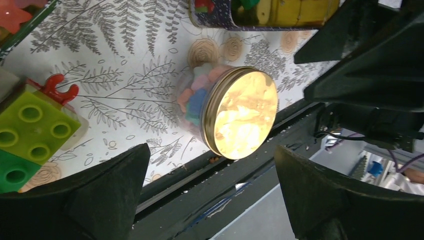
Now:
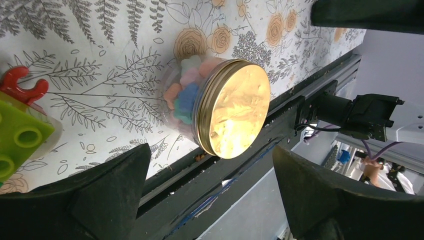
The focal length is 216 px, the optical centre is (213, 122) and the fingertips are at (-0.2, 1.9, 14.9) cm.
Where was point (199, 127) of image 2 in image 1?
[205, 128]
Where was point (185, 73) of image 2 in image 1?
[196, 79]
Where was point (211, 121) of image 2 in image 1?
[216, 123]
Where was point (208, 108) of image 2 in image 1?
[213, 111]
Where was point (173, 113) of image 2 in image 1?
[185, 116]
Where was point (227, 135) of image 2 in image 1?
[233, 137]
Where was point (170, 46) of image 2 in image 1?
[184, 55]
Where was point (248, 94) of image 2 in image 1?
[253, 98]
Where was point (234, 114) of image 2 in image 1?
[239, 117]
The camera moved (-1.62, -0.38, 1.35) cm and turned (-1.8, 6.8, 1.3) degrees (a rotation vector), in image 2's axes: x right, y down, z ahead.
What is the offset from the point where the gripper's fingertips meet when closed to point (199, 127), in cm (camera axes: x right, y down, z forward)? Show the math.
Match in image 1: (205, 128)
Lens distortion: small
With the camera's turn undone = (205, 128) rotated by (1.8, -6.8, -1.3) degrees = (179, 122)
Parallax in x = 179 - 199 = -20 px
Pixels from centre = 179 - 213 = -34 px
Depth = (focal length * move right - pixels from centre * move ahead) / parallax = (216 * (-1.62) - (-34) * 1.35) / (-20) = (-349.92 - (-45.9)) / (-20) = -304.02 / (-20) = 15.2 cm
Right of the camera = (x - centre x) * depth / focal length = (199 - 213) * 15.2 / 216 = -1.0 cm
Down from the camera = (y - centre y) * depth / focal length = (127 - 122) * 15.2 / 216 = 0.4 cm
From the fingertips = (right, down, depth) - fingertips = (-1.0, 0.4, 15.2) - (-0.2, 1.9, 14.9) = (-0.8, -1.5, 0.3) cm
Between the fingers? maybe
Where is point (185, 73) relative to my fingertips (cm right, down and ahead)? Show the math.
Match in image 1: (196, 79)
Lens distortion: small
With the camera's turn undone = (196, 79) rotated by (1.8, -6.8, -1.3) degrees = (169, 72)
Parallax in x = 169 - 185 = -16 px
Pixels from centre = 169 - 213 = -44 px
Depth = (focal length * move right - pixels from centre * move ahead) / parallax = (216 * (-1.62) - (-44) * 1.35) / (-16) = (-349.92 - (-59.4)) / (-16) = -290.52 / (-16) = 18.2 cm
Right of the camera = (x - centre x) * depth / focal length = (185 - 213) * 18.2 / 216 = -2.4 cm
Down from the camera = (y - centre y) * depth / focal length = (73 - 122) * 18.2 / 216 = -4.1 cm
From the fingertips = (right, down, depth) - fingertips = (-2.4, -4.1, 18.2) - (-0.2, 1.9, 14.9) = (-2.2, -6.0, 3.3) cm
Between the fingers? no
